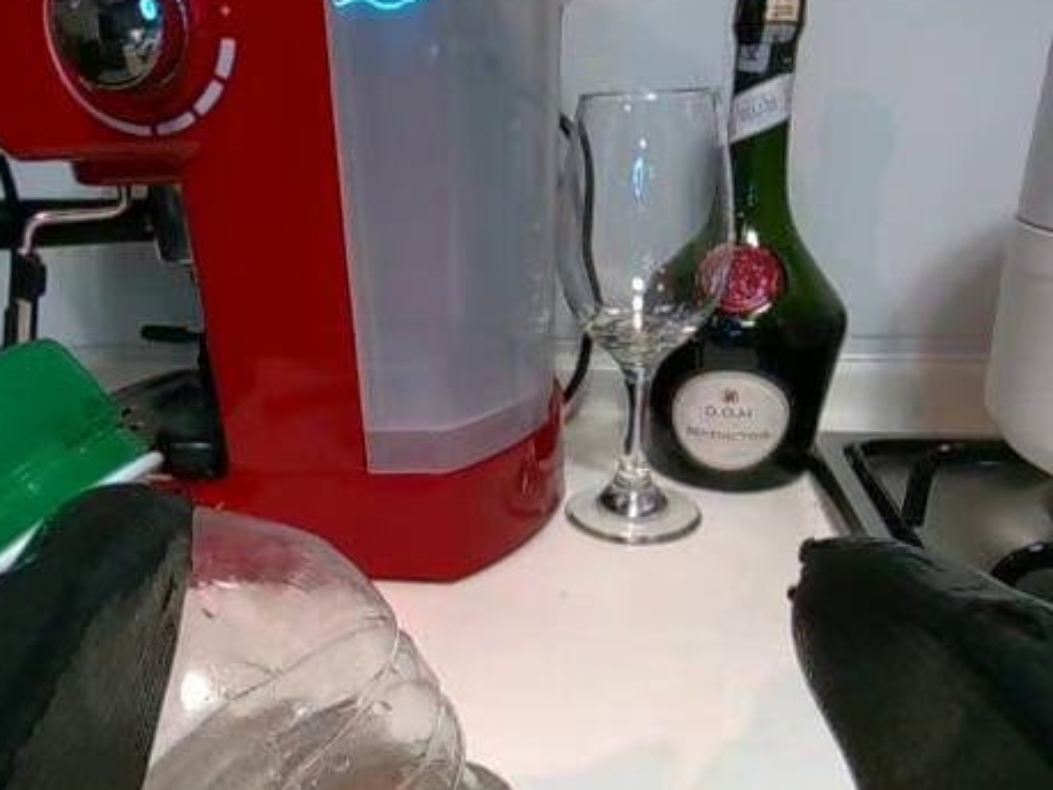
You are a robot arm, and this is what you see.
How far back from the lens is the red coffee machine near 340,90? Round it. ~34 centimeters.
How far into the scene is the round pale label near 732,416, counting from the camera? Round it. ~45 centimeters.
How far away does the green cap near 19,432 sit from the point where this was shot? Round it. ~10 centimeters.
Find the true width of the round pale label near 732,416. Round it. ~5 centimeters.
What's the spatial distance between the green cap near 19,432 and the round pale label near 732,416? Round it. ~40 centimeters.
